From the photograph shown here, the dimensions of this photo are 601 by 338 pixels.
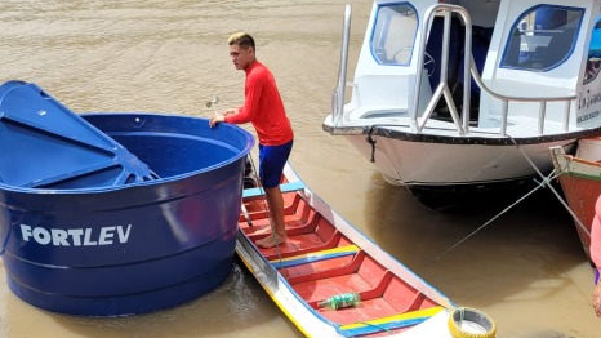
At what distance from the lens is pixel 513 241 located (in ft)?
24.5

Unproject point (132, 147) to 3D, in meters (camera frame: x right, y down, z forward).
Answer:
(-1.62, -0.20, 7.33)

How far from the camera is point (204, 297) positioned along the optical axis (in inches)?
249

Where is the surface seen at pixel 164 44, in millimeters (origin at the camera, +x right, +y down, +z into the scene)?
(-3002, -2735, 16930)

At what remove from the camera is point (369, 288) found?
600cm

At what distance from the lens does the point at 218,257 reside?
6252 mm

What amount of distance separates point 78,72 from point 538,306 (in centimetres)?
1065

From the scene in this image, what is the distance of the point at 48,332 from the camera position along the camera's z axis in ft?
19.1

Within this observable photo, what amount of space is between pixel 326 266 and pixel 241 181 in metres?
1.02

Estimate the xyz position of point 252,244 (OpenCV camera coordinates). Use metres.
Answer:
(-0.42, 0.65, 6.52)

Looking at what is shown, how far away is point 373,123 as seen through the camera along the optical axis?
7.12 m

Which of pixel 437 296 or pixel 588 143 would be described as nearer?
pixel 437 296

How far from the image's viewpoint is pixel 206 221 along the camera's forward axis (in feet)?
19.4

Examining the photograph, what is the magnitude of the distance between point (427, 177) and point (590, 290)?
1.71 meters

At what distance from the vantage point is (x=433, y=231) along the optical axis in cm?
772

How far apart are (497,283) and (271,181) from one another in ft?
7.07

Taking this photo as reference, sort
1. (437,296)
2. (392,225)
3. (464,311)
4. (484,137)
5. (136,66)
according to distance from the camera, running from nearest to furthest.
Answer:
(464,311) → (437,296) → (484,137) → (392,225) → (136,66)

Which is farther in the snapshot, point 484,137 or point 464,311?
point 484,137

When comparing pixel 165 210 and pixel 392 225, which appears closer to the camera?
pixel 165 210

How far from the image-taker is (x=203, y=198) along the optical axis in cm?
579

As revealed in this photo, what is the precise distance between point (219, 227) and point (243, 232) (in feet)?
2.47

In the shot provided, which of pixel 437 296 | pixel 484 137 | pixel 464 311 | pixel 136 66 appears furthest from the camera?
pixel 136 66

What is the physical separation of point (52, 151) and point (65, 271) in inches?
55.0
